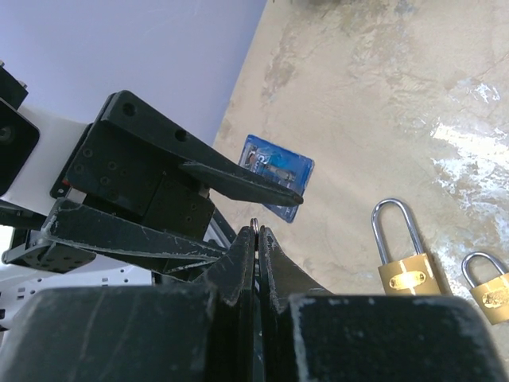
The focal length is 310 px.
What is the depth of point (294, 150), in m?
0.50
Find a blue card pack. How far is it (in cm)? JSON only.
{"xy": [281, 166], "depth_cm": 51.0}
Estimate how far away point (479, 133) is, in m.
0.29
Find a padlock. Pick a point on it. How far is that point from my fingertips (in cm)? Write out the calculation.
Where the fingertips would meet: pixel (257, 233), depth ≈ 14.9 cm
Padlock: pixel (407, 276), depth ≈ 31.2 cm
Forward = object depth - fingertip depth = 31.2 - 14.9 = 16.3 cm
Right of the fingertips ≈ 14.9 cm
Down from the fingertips ≈ 6.3 cm
Straight-line distance = √(forward² + right² + down²) = √(16.3² + 14.9² + 6.3²) = 23.0 cm
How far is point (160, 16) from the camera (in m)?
0.58
